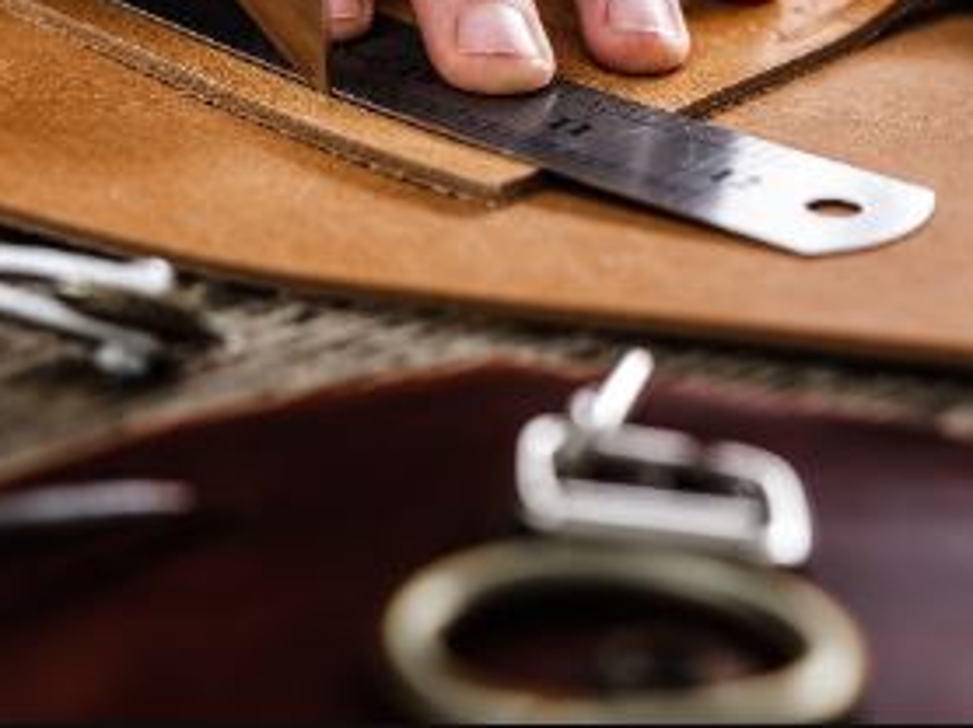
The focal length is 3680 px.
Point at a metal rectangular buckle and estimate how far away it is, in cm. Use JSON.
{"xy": [656, 481], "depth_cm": 45.8}
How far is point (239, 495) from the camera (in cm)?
45.1
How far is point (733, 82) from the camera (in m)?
0.562
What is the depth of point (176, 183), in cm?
52.9
